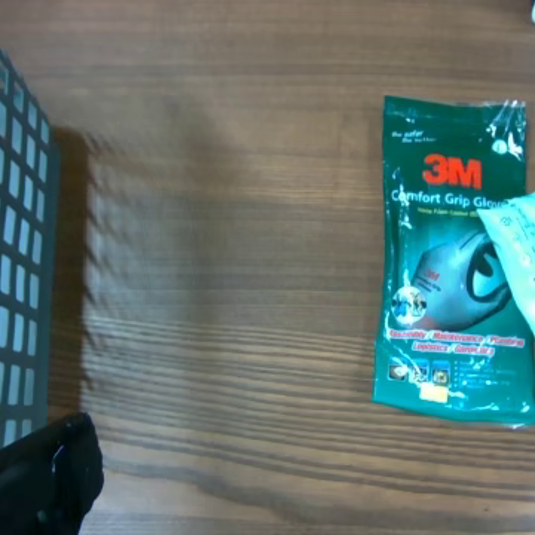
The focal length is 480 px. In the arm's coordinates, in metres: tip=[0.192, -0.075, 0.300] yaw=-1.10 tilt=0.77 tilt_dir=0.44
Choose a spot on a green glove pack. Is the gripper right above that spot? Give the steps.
Green glove pack: pixel (454, 339)
Where the gripper would land: (319, 430)
Error right in the picture ~ 0.110 m
Error up in the picture ~ 0.073 m
Picture right, in the arm's axes = (cos(yaw), sin(yaw)) = (cos(-1.10), sin(-1.10)) = (0.454, -0.891)
Picture up, in the arm's axes = (-sin(yaw), cos(yaw)) = (0.891, 0.454)
Move = error right * picture right + error up * picture up = 0.110 * (0.454, -0.891) + 0.073 * (0.891, 0.454) = (0.115, -0.065) m
New position = tip + move = (0.192, -0.075) + (0.115, -0.065) = (0.307, -0.140) m
Length of the move = sqrt(0.115**2 + (-0.065)**2) = 0.132 m
Lined up (within 0.02 m)? 0.132 >= 0.02, so no
